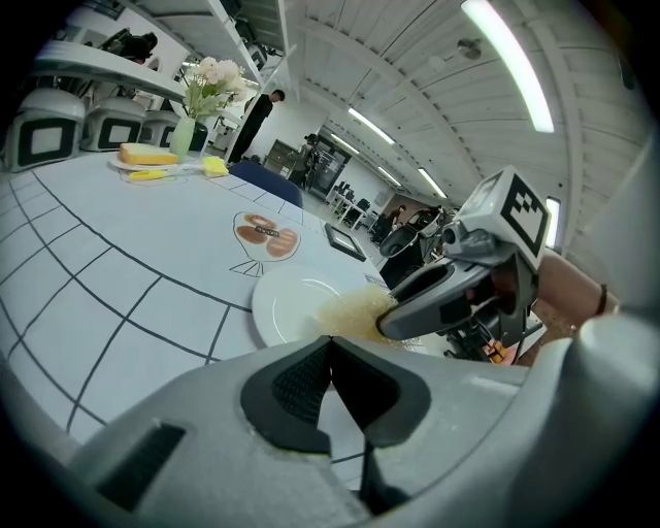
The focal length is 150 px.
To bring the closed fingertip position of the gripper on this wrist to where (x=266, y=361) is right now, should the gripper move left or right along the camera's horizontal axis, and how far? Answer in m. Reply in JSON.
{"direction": "left", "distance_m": 0.039}

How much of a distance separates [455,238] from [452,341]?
336.0 cm

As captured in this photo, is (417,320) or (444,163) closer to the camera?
(417,320)

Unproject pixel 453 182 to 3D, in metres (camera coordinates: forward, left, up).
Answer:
(3.067, -3.078, 1.967)

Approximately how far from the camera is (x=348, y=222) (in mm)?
4300

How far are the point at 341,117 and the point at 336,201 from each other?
7.803ft

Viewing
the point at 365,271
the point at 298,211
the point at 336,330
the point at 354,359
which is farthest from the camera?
the point at 298,211

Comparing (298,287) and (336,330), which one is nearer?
(336,330)

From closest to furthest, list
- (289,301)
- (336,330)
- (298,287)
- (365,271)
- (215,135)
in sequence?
(336,330), (289,301), (298,287), (365,271), (215,135)

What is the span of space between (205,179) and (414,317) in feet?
1.583

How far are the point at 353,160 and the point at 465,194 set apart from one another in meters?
3.262

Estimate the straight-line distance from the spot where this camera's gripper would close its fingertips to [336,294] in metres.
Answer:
0.119

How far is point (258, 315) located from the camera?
4.99 inches

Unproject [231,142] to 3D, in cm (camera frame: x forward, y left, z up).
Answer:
(119.1, 100.0, 118.9)

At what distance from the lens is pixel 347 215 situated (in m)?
4.250

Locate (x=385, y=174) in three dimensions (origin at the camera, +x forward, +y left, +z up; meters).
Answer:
(4.236, -1.656, 2.597)

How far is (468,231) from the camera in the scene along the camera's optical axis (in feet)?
0.416

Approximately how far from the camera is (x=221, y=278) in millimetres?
140

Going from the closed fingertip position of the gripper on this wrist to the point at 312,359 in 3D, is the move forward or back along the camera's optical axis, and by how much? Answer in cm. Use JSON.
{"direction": "back", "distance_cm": 2.9}

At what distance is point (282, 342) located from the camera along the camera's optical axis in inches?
4.79

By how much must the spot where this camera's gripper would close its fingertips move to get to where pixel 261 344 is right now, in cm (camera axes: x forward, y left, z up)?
(0.5, 6.6, -1.8)

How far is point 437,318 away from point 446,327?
0.012 metres

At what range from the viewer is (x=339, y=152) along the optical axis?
409.4cm

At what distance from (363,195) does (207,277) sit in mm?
4803

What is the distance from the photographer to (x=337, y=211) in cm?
430.8

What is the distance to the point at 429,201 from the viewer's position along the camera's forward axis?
407.0 centimetres

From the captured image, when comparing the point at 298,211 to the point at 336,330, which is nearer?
the point at 336,330
